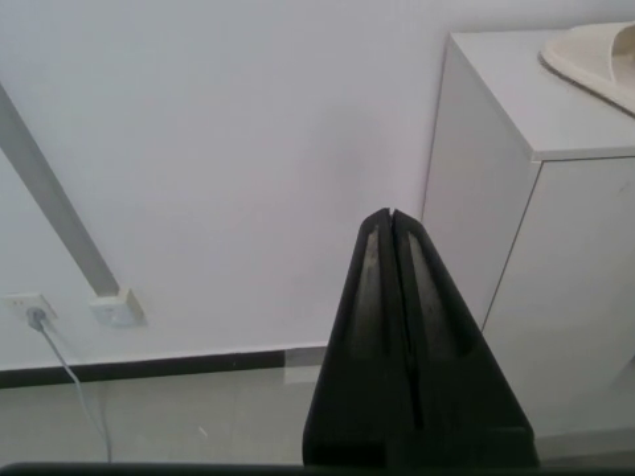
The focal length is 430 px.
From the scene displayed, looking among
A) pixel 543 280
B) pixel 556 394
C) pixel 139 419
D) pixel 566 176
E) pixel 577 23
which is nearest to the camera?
pixel 566 176

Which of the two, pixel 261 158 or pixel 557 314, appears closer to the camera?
pixel 557 314

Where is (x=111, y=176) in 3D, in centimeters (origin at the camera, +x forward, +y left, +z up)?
(69.7, 32.1, 9.6)

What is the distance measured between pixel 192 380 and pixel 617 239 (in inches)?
37.63

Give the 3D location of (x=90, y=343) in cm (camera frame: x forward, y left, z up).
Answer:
(98.1, 50.1, -23.3)

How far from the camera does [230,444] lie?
38.17 inches

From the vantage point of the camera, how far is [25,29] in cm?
55.5

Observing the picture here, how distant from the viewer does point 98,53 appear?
0.574m

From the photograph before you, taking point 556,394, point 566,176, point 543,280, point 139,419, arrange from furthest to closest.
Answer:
point 139,419
point 556,394
point 543,280
point 566,176

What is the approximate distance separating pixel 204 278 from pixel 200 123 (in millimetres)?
331

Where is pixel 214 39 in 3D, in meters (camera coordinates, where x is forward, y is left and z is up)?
(0.567, 0.132, 0.258)

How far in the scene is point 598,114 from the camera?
37.4 centimetres

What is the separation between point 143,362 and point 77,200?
466 millimetres

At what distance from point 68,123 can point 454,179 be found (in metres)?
0.550

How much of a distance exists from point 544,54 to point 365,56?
0.757 ft

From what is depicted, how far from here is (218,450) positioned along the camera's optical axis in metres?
0.963

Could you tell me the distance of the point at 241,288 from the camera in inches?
34.81

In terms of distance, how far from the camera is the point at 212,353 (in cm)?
103.2

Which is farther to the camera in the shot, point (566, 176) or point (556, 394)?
point (556, 394)

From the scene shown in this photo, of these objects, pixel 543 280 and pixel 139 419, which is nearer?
pixel 543 280

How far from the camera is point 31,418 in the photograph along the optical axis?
3.351 feet

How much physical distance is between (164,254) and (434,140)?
521 mm

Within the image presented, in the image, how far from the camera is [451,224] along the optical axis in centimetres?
59.5
